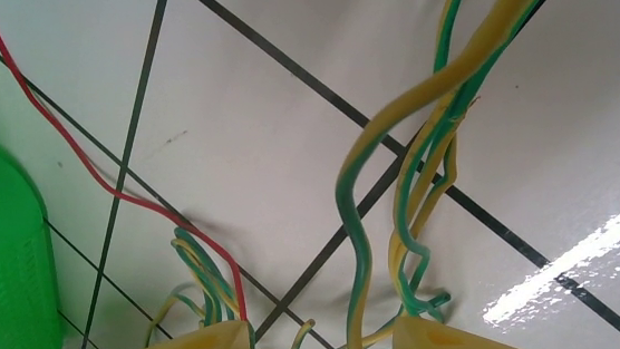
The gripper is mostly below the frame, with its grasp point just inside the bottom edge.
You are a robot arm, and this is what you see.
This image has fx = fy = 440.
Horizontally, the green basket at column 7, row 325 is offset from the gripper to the left.
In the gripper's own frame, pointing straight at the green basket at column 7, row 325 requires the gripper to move down.
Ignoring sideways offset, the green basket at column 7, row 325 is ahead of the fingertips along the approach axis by 13.0 centimetres.
